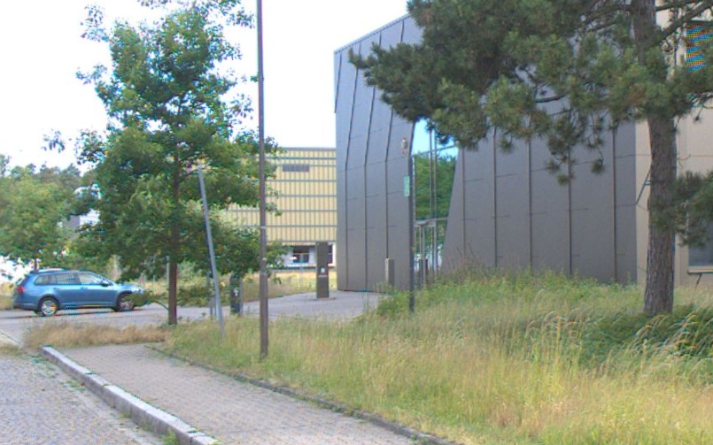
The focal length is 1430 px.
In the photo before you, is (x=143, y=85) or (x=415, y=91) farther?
(x=143, y=85)

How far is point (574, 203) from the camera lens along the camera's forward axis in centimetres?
3997

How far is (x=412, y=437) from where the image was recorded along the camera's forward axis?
11995 millimetres

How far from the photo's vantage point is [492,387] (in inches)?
504

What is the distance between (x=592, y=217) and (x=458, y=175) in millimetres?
10398

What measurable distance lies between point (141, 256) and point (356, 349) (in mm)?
12662

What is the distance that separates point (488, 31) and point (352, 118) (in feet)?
132

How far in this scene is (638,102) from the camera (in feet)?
58.7

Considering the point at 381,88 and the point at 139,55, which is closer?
the point at 381,88

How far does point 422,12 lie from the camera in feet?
67.2

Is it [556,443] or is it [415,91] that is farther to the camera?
[415,91]

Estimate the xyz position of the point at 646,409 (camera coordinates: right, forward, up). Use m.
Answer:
(2.13, 10.39, -1.31)

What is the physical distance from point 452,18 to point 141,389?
684cm

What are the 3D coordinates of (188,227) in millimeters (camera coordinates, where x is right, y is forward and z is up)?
(-3301, 28594, -98)

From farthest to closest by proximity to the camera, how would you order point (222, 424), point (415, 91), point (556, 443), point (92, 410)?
1. point (415, 91)
2. point (92, 410)
3. point (222, 424)
4. point (556, 443)

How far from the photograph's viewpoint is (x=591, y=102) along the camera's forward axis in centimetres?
1842

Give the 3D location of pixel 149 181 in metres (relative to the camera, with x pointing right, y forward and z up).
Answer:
(-4.06, 28.65, 0.75)

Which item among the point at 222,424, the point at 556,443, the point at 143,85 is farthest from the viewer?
the point at 143,85

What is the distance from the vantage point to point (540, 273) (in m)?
36.1

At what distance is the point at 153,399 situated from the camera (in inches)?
651

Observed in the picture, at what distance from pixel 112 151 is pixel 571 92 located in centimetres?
1270

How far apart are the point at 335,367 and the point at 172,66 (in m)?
13.9

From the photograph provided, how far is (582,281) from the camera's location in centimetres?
3569
